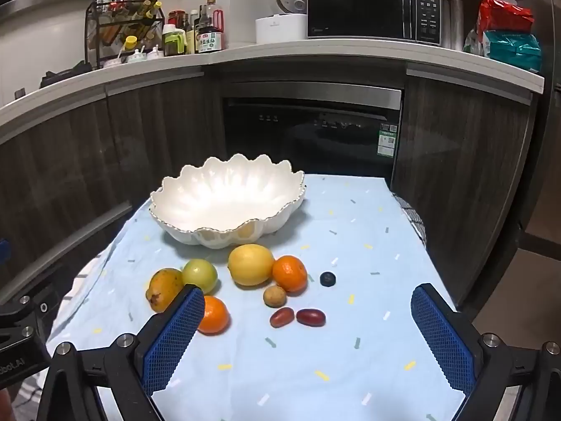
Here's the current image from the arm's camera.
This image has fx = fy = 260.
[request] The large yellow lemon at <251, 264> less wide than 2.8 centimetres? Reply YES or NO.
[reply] NO
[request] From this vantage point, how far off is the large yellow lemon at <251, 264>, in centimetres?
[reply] 30.1 centimetres
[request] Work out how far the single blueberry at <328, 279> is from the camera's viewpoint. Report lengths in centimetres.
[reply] 32.1 centimetres
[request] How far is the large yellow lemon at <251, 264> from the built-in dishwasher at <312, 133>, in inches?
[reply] 19.1 inches
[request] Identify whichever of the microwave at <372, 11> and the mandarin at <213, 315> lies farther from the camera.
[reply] the microwave
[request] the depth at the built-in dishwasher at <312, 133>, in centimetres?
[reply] 68.9 centimetres
